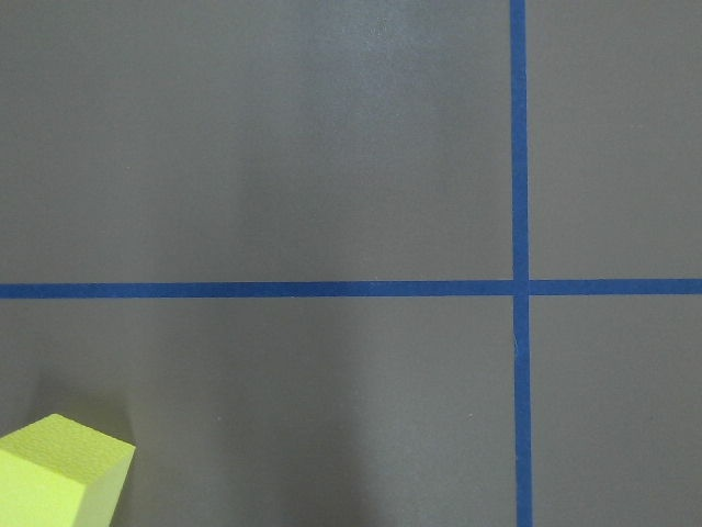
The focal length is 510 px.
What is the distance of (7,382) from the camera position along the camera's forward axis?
1.133 ft

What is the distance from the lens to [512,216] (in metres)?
0.333

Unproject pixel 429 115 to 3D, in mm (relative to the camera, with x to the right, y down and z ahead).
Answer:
(51, -96, 333)

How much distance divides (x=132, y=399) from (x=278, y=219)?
15.7 cm

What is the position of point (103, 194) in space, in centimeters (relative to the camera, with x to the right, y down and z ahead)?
(-16.7, -4.5, 34.1)

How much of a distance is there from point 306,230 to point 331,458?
154mm

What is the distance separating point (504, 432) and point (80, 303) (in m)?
0.297

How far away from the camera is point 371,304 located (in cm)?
33.7

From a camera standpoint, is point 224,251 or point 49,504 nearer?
point 49,504

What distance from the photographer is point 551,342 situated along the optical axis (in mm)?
334

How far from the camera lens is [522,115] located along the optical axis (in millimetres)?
331

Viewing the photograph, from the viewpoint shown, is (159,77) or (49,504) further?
(159,77)

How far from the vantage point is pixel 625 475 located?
0.333 m

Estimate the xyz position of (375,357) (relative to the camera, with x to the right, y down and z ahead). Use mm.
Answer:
(16, 64, 337)

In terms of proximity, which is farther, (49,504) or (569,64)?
(569,64)

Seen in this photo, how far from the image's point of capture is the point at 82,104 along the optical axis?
34.0cm

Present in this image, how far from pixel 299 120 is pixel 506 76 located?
0.138 meters

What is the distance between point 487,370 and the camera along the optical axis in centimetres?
33.5

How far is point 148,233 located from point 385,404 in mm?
196

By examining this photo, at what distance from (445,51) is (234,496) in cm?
32.8

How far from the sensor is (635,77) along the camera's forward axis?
32.8 centimetres
